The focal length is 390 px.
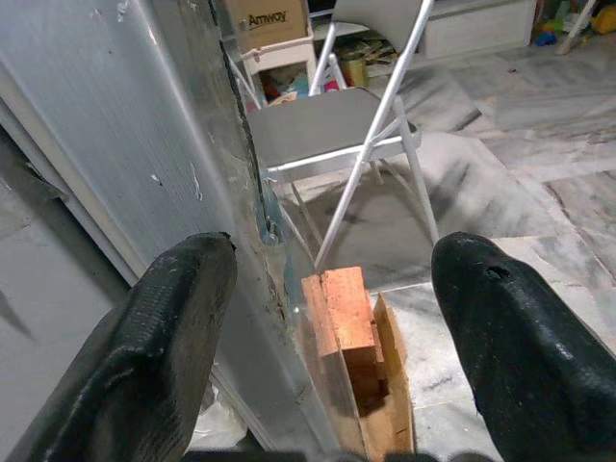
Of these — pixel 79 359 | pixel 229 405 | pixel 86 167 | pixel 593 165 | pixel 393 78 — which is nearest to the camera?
pixel 79 359

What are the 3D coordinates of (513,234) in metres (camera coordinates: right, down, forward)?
(0.585, 0.015, 1.122)

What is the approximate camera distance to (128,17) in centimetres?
8.0

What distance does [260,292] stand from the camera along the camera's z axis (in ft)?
0.40

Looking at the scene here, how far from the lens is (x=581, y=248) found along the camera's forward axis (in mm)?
1043

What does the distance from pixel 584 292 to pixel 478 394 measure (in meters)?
1.09

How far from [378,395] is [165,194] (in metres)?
0.85

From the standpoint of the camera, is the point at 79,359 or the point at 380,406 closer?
the point at 79,359

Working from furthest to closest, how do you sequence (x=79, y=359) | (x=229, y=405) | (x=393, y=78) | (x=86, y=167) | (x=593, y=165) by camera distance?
(x=593, y=165)
(x=393, y=78)
(x=229, y=405)
(x=86, y=167)
(x=79, y=359)

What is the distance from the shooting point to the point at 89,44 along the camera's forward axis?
0.08 m

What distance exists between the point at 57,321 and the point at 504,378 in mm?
117

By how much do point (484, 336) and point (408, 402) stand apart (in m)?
0.80

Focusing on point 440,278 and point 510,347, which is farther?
point 440,278

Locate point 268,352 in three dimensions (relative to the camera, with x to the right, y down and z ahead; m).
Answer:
(-0.015, 0.044, 0.139)

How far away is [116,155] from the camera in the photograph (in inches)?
3.62

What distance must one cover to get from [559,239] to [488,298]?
1.20m

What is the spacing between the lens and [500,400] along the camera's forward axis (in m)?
0.07

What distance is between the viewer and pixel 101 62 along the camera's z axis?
0.269 ft

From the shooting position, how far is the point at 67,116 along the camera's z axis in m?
0.09

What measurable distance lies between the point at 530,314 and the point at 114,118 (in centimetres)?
9.2

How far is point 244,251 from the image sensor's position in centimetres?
11.4

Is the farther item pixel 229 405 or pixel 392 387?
pixel 392 387

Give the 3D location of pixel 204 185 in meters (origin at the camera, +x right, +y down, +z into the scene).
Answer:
(-0.027, -0.011, 0.101)
